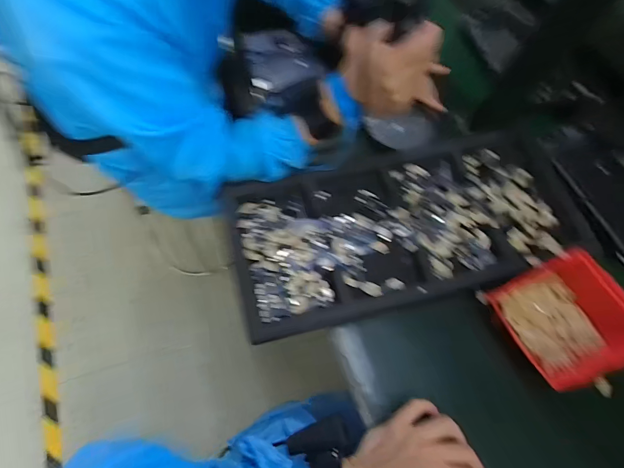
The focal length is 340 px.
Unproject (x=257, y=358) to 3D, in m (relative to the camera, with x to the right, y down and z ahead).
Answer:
(-0.186, 0.423, 1.132)

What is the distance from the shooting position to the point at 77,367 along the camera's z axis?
0.992 meters

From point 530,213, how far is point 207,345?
1.037m

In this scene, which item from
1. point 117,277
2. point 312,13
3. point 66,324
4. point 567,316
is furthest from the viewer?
point 117,277

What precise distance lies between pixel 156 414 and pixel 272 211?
0.956m

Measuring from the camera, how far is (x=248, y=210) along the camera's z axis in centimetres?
48.0

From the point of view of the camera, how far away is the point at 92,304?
1.060 m

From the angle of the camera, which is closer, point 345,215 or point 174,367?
point 345,215

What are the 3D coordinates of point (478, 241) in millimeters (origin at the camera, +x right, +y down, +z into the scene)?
(227, 11, 474)

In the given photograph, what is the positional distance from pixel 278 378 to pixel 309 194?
0.811 m

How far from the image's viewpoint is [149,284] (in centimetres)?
116.0

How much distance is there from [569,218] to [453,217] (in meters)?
0.144

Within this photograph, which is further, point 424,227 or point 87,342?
point 87,342

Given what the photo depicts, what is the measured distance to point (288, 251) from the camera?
45.4cm

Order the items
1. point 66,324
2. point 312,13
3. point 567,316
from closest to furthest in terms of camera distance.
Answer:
point 567,316
point 312,13
point 66,324

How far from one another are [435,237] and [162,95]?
41.0 cm

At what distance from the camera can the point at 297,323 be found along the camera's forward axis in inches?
16.87

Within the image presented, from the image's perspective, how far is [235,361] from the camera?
3.767 feet

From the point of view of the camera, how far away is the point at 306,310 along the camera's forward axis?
17.08 inches

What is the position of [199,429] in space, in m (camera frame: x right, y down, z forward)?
(-0.368, 0.642, 1.085)

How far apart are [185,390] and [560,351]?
107.6 centimetres

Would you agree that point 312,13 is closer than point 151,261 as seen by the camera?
Yes

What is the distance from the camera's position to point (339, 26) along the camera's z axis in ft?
1.786
